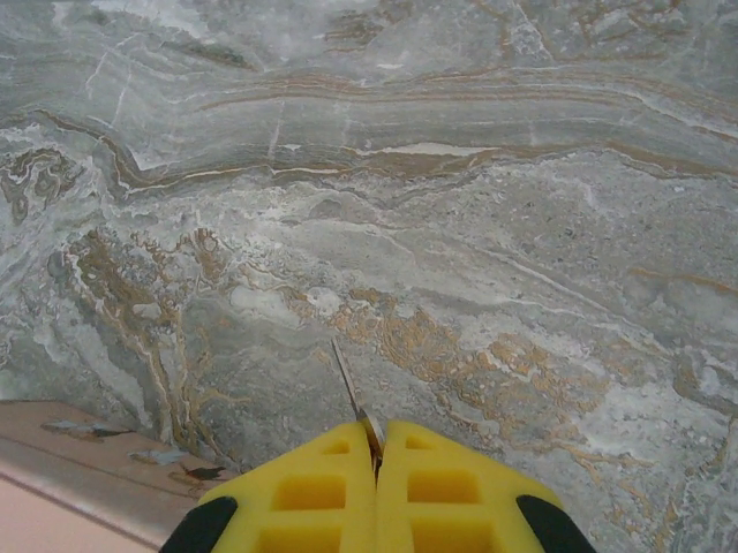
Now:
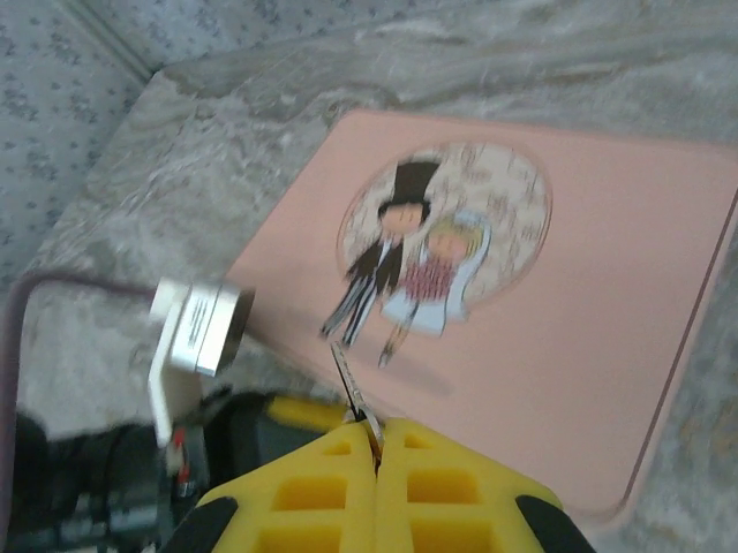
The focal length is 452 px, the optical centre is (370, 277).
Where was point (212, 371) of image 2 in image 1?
moved
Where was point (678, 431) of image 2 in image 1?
out of view
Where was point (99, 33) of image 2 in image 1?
out of view
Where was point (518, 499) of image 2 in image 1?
on the gripper
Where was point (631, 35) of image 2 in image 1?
[492, 96]
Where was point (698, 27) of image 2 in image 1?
[580, 100]
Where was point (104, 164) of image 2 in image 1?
out of view
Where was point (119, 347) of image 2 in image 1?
out of view
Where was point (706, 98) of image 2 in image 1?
[601, 237]
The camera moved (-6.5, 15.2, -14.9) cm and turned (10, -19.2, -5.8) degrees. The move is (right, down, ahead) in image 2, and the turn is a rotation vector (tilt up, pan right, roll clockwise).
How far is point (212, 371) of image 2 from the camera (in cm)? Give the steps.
Same point in image 1: it moved, so can't triangulate
Estimated depth ≈ 20.3 cm
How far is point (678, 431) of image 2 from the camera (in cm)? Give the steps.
Same point in image 1: out of view, so can't triangulate
Estimated depth ≈ 22.9 cm
